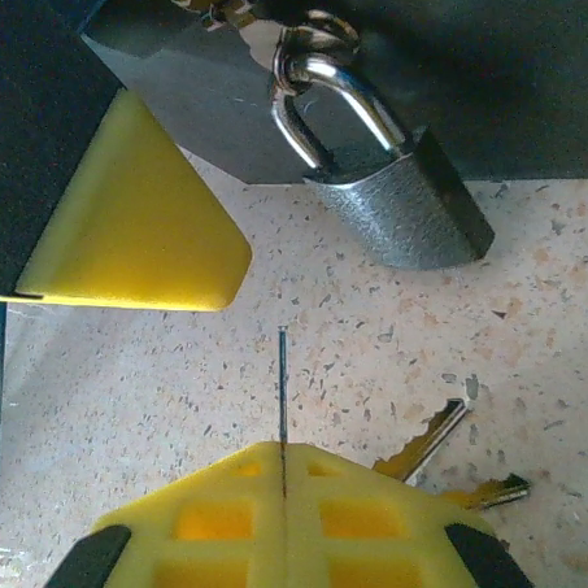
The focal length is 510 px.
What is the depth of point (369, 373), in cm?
12.6
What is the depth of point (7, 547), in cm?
28.4
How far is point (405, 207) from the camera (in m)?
0.097
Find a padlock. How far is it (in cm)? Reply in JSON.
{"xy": [410, 208], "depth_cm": 9.7}
